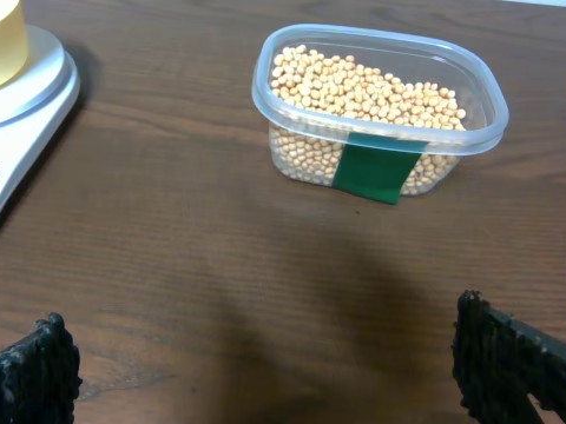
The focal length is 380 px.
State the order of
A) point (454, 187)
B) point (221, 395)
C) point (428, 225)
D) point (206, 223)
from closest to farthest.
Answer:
point (221, 395), point (206, 223), point (428, 225), point (454, 187)

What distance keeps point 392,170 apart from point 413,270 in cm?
6.6

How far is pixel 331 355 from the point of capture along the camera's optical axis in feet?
0.70

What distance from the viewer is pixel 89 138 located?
29.5cm

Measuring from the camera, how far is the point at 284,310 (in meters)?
0.23

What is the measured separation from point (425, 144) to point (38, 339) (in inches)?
8.20

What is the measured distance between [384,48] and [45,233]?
0.28 metres

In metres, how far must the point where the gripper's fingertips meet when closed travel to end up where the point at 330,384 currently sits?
0.13

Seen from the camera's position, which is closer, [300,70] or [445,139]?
[445,139]

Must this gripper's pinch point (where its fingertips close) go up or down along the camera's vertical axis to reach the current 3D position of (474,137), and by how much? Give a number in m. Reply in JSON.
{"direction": "up", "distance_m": 0.077}

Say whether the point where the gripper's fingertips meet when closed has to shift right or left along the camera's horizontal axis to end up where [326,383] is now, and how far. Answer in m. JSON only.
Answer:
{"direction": "right", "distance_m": 0.030}

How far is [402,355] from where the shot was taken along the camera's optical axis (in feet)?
0.72

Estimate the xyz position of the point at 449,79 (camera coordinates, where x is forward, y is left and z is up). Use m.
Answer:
(0.295, -0.125, 0.100)

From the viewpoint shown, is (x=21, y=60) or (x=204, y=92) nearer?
(x=21, y=60)

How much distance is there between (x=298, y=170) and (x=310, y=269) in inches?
2.80

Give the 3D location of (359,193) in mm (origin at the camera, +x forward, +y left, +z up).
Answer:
(283, -55, 13)

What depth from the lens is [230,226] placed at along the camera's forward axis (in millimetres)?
259

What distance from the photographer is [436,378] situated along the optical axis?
0.701ft

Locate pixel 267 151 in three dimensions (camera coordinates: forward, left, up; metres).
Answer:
(0.307, 0.013, 0.049)

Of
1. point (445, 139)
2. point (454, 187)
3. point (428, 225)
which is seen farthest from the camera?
point (454, 187)

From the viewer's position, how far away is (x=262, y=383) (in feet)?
0.66

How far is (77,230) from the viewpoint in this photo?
0.24 metres

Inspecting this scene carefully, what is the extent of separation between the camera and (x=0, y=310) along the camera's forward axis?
0.20 m

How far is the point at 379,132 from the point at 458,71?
0.12 metres

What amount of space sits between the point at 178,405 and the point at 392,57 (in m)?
0.28

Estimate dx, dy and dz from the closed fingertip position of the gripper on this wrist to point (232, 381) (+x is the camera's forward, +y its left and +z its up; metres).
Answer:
(0.105, 0.019, -0.055)
